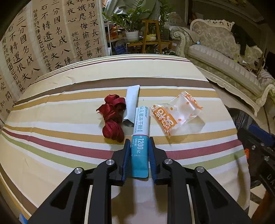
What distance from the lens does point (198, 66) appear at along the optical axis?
1.215 m

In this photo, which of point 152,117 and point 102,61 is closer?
point 152,117

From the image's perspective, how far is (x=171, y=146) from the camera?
122 millimetres

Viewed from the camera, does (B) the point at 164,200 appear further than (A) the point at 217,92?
No

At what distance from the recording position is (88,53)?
2.507 feet

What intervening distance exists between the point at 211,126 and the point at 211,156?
50 millimetres

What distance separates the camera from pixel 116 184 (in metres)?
0.065

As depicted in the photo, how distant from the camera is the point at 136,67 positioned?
0.254 metres

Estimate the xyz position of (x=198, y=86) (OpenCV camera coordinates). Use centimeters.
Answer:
(13.4, -6.7, 20.1)

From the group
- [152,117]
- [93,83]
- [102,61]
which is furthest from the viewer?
[102,61]

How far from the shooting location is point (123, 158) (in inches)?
3.34

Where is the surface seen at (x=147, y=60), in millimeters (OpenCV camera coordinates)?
(28, -169, 288)

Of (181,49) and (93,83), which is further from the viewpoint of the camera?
(181,49)

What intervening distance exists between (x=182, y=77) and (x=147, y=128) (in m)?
0.169

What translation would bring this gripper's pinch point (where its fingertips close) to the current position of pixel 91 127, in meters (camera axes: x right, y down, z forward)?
(-0.069, -0.018, 0.013)

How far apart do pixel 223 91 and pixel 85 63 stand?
5.537 ft

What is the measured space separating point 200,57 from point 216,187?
155.2 cm

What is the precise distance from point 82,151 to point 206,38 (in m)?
2.190

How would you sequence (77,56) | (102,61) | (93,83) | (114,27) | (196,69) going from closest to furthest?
1. (93,83)
2. (196,69)
3. (102,61)
4. (77,56)
5. (114,27)

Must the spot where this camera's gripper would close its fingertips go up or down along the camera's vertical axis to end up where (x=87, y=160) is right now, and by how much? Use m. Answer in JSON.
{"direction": "down", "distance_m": 0.021}

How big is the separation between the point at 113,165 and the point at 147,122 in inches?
3.03

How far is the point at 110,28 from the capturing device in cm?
109.4

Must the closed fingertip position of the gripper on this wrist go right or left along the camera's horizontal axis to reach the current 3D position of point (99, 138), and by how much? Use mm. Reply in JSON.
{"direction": "left", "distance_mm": 53}

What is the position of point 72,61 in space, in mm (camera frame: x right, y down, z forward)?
(-572, -469, 689)

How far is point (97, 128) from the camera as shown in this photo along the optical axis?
5.62 inches

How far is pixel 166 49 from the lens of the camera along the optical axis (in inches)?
86.07

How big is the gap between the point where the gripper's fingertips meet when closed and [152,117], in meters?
0.043
